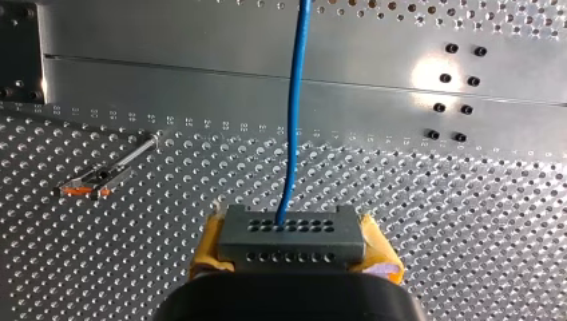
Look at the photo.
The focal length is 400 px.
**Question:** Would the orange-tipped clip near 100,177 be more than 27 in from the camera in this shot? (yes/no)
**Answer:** No

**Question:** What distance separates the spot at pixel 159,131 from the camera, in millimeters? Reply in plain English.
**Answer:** The camera is separated from the spot at pixel 159,131 by 440 mm.

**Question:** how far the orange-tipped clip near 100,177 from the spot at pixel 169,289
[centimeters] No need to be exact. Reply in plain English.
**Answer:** The actual distance between the orange-tipped clip near 100,177 and the spot at pixel 169,289 is close to 23 cm.

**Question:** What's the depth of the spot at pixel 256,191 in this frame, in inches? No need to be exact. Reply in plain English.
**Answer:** From the viewpoint of this photo, the spot at pixel 256,191 is 18 in away.

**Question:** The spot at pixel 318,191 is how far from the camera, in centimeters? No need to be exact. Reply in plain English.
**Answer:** The camera sees the spot at pixel 318,191 at a depth of 46 cm.

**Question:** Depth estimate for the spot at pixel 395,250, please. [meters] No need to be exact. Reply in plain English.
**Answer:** In camera coordinates, the spot at pixel 395,250 has a depth of 0.49 m.

